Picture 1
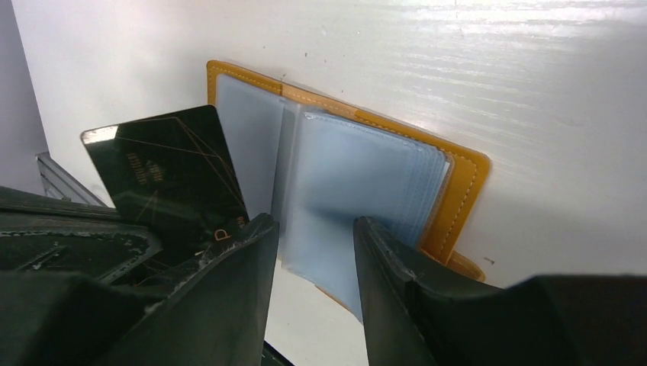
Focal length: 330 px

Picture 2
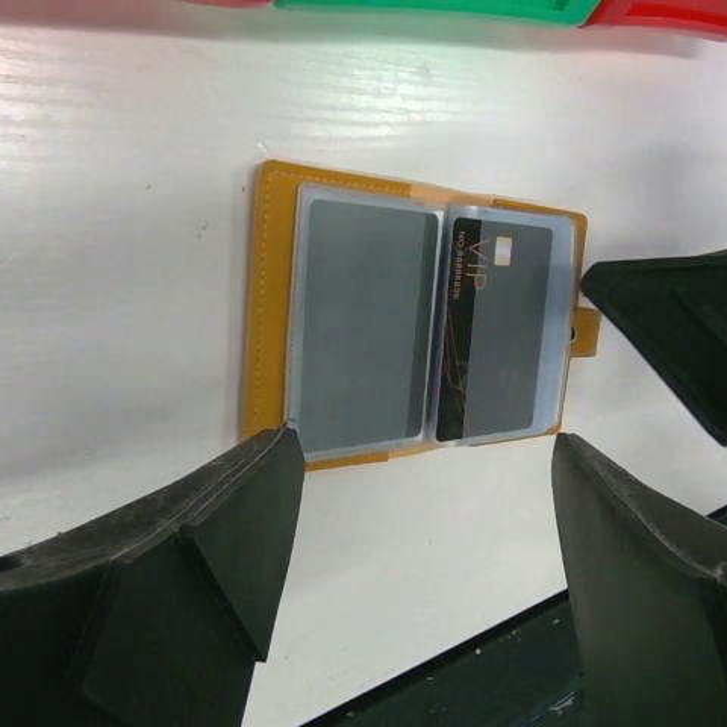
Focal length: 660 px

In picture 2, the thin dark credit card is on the right.
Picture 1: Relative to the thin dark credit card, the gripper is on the right.
